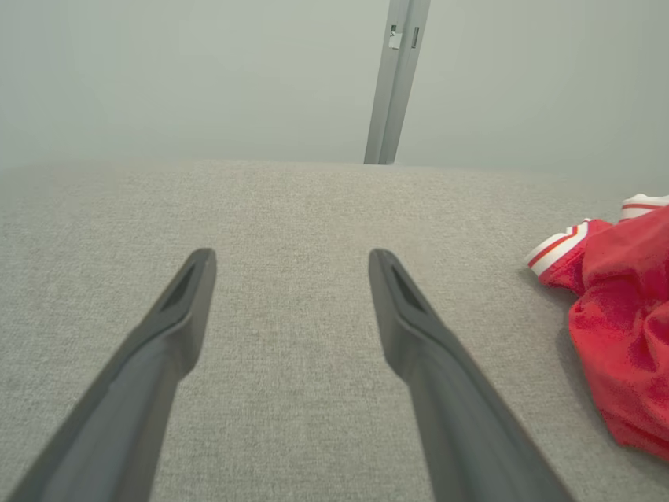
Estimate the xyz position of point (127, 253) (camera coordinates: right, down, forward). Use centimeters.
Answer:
(-16.0, 0.2, 27.8)

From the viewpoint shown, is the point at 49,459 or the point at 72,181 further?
the point at 72,181

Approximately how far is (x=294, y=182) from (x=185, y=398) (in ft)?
0.888

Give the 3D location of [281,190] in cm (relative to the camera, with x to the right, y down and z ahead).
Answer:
(-5.5, -6.2, 39.0)

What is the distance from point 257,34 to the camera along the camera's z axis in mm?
648

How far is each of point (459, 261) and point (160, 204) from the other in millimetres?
266

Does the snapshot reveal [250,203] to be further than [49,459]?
Yes

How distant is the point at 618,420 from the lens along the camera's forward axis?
0.710 ft

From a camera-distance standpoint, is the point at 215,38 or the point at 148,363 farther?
the point at 215,38

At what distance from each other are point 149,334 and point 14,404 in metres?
0.178

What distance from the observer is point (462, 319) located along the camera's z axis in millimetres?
268

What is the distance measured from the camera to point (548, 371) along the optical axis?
0.246 metres

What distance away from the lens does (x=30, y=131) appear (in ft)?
2.209

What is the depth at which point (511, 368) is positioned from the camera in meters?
0.244

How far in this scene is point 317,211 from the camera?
0.361 m

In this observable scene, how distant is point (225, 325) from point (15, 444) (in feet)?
0.400

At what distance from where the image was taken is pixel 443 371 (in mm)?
77

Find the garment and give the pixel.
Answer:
[665,340]
